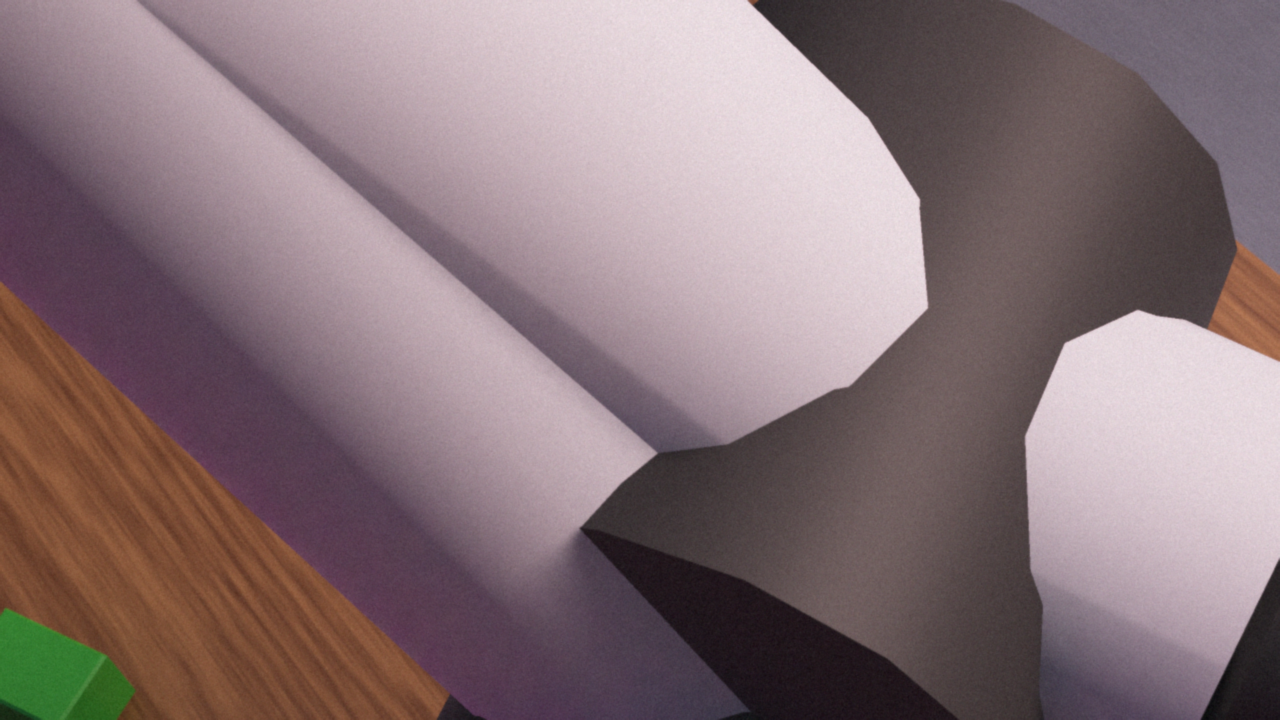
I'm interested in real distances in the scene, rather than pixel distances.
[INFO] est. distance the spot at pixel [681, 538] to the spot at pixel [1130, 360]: 74 mm.
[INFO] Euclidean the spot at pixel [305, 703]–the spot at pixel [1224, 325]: 277 mm.
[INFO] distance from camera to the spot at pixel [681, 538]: 289 mm.
